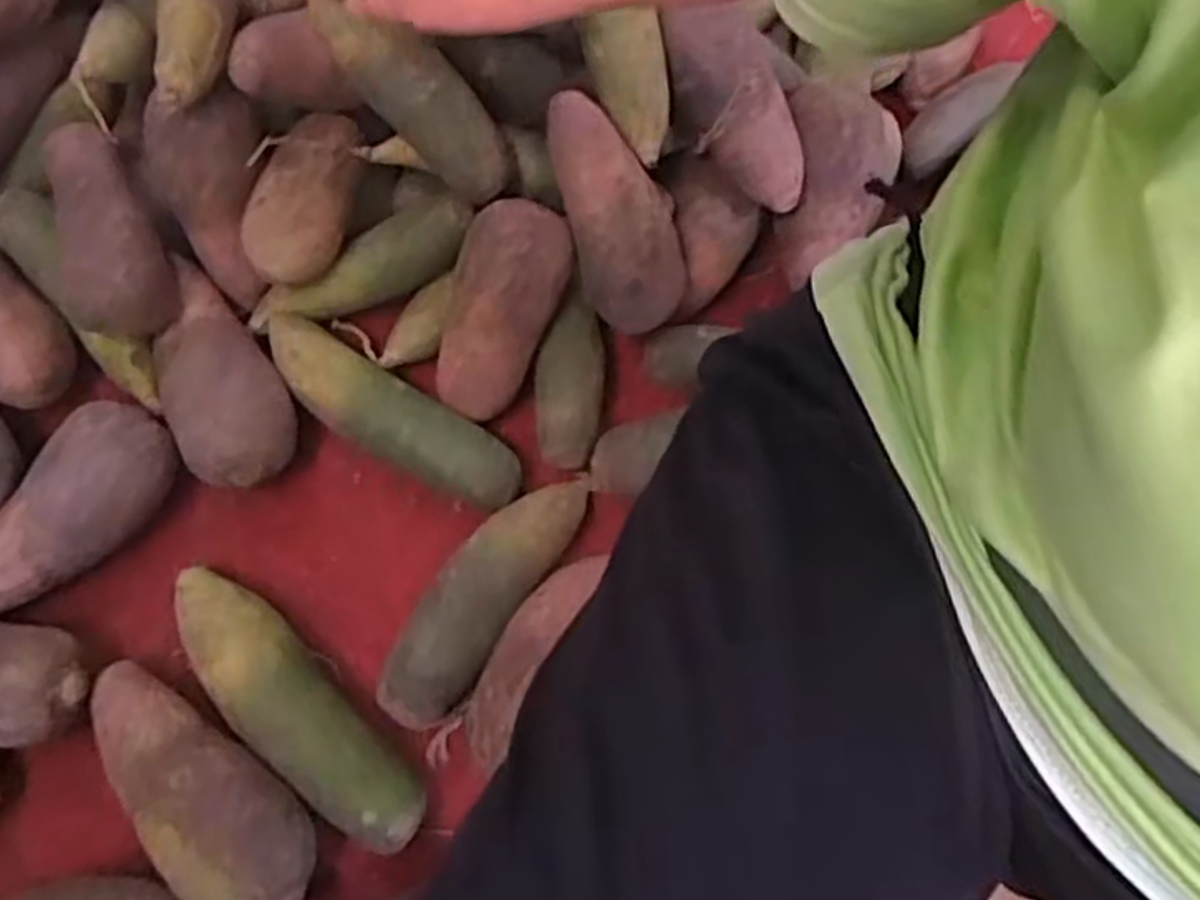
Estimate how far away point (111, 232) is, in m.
0.637
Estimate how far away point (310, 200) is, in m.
0.654
